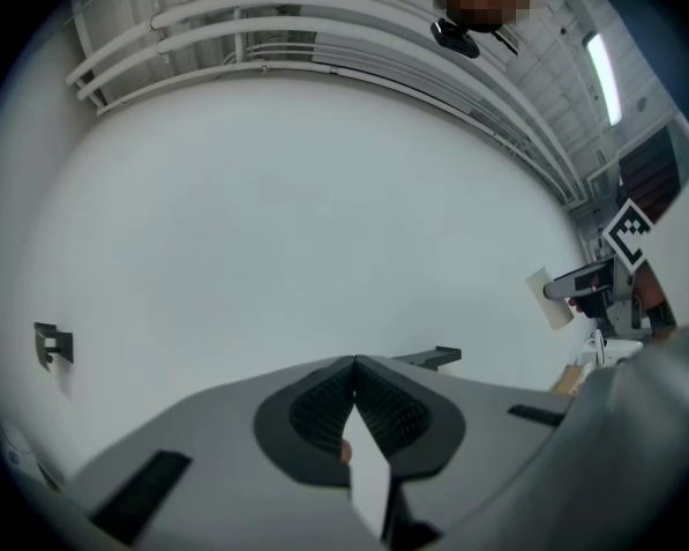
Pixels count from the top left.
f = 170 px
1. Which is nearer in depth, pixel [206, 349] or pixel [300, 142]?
pixel [206, 349]
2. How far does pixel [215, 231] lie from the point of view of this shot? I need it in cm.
35.6 centimeters
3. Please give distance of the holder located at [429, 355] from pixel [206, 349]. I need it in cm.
47.3 centimeters
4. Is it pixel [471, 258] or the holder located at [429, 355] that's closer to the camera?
the holder located at [429, 355]
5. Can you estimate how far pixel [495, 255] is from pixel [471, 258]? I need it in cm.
16.7 centimeters
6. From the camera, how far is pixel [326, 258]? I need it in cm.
39.4 centimeters
